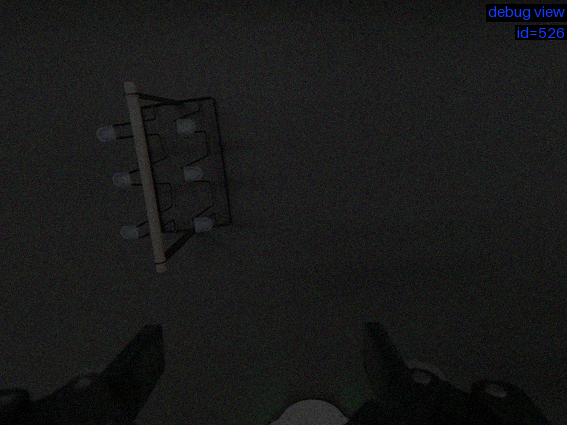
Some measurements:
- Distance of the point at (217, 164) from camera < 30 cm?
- no
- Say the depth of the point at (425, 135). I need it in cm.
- 59.0 cm
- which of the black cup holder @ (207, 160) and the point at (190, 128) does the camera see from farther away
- the black cup holder @ (207, 160)
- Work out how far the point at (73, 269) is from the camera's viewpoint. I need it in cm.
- 66.7 cm
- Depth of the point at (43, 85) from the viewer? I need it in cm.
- 58.7 cm
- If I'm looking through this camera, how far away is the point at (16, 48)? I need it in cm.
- 57.4 cm
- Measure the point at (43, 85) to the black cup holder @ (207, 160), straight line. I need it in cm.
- 30.7 cm
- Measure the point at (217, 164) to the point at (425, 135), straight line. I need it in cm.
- 36.7 cm
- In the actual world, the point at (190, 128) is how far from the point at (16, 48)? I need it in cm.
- 38.6 cm
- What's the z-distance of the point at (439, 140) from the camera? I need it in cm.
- 59.1 cm
